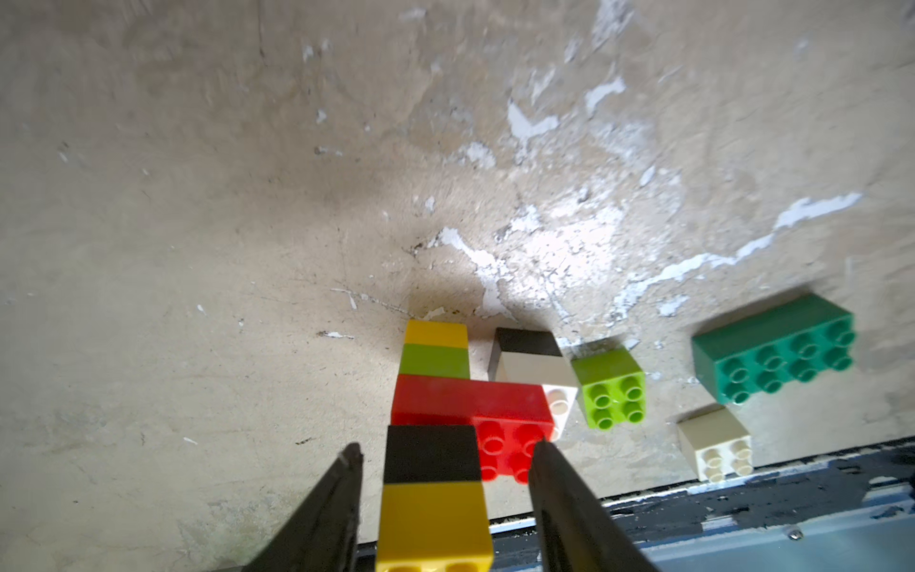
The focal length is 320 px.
If you cropped rows off the bottom of the photo one at a time, which of the dark green brick at pixel (792,342) or the yellow square lego brick at pixel (433,529) would disappear first?
the yellow square lego brick

Passing an item from the spot of the dark green brick at pixel (792,342) to the spot of the yellow square lego brick at pixel (433,529), which image direction does it move: right or left?
left

If a photographer sorted just the dark green brick at pixel (792,342) and the yellow square lego brick at pixel (433,529) into near and far layers, would the yellow square lego brick at pixel (433,529) go in the background or the foreground?
the foreground

Viewing this image upside down (turned, not mirrored), which side of the yellow square lego brick at pixel (433,529) is the dark green brick at pixel (792,342) on, right or left?
left

Flicking between left and right images of a stereo camera here, which would appear to jump more: the yellow square lego brick at pixel (433,529) or the dark green brick at pixel (792,342)?
the yellow square lego brick

